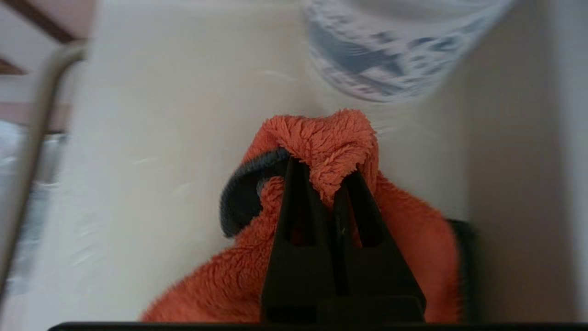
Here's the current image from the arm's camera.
<question>Compare the depth of the surface at <72, 258> and the surface at <332, 144>. Which is farther?
A) the surface at <332, 144> B) the surface at <72, 258></question>
<answer>B</answer>
<question>Which sits closer to the camera, the surface at <81, 225> or the orange towel at pixel <331, 142>, in this frame?
A) the surface at <81, 225> B) the orange towel at pixel <331, 142></question>
<answer>B</answer>
<question>Tell me how far it is between the surface at <72, 258> and the orange towel at pixel <331, 142>.
A) 2.3 cm B) 4.3 cm C) 15.2 cm D) 8.1 cm</question>
<answer>C</answer>
<question>How far from the camera would you say the surface at <127, 13> is?
A) 31.4 cm B) 11.1 cm C) 18.7 cm</question>
<answer>C</answer>
<question>Find the depth of the surface at <171, 257>.
A) 27.0 cm B) 15.5 cm</question>
<answer>B</answer>
<question>Tell me the distance from the camera to the surface at <95, 197>.
A) 16.4 cm B) 11.5 cm C) 8.1 cm</question>
<answer>A</answer>
<question>Judging from the image, how far is the surface at <81, 225> from the surface at <95, 197>?
A) 15.5 cm B) 3.4 cm C) 1.6 cm D) 7.2 cm</question>
<answer>C</answer>
